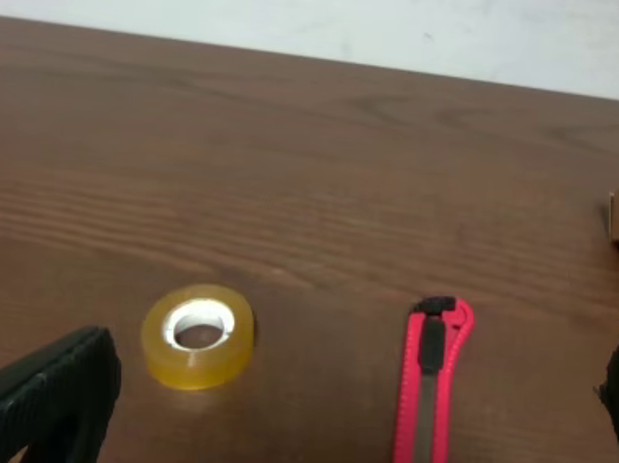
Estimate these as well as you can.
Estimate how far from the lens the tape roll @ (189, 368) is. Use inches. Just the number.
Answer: 10.1
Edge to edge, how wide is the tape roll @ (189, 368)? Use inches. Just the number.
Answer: 2.2
